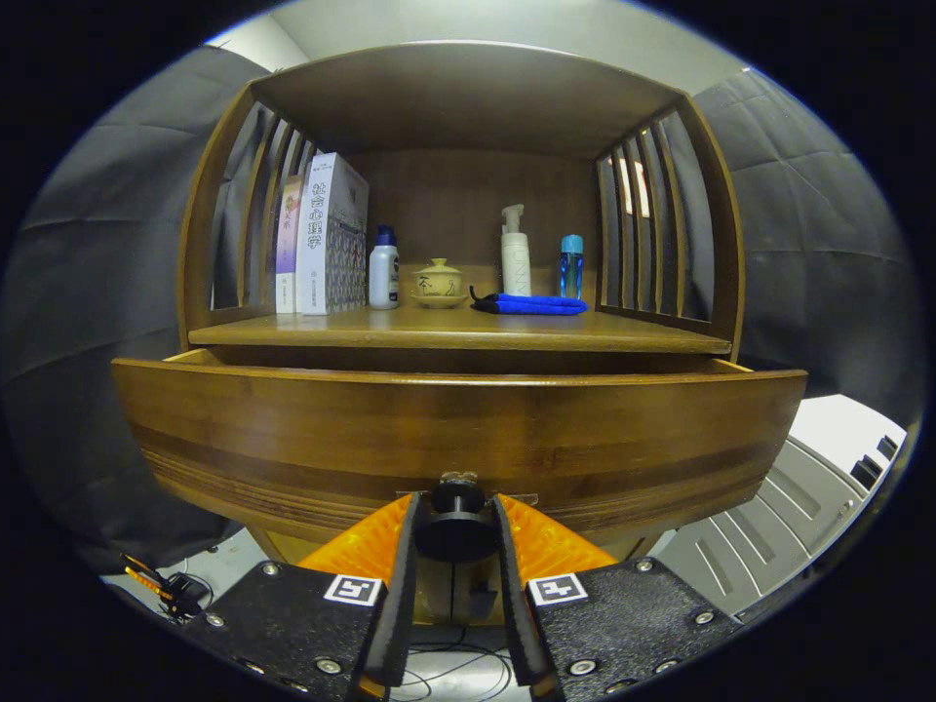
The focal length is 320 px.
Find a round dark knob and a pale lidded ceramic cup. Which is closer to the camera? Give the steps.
Round dark knob: pixel (457, 526), depth ≈ 11.4 cm
Pale lidded ceramic cup: pixel (437, 282), depth ≈ 42.7 cm
Compare the depths: 11.4 < 42.7
Answer: round dark knob
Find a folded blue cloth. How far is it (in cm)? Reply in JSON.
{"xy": [532, 305], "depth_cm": 38.9}
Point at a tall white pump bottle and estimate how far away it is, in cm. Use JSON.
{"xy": [515, 253], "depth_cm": 45.3}
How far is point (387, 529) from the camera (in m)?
0.11
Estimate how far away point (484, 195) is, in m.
0.50
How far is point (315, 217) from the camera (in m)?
0.32
